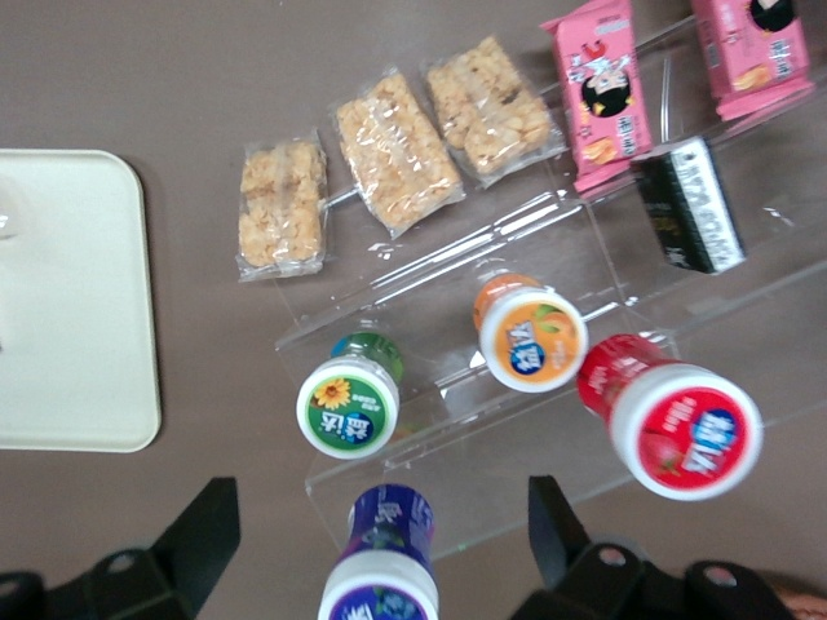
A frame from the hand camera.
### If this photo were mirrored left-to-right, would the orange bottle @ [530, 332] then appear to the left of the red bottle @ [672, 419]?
No.

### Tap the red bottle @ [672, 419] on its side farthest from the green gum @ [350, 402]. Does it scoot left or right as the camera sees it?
Left.

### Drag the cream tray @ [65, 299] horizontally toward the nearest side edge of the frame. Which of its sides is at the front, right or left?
Left.

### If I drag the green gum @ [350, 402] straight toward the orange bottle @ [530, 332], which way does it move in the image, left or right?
Right.

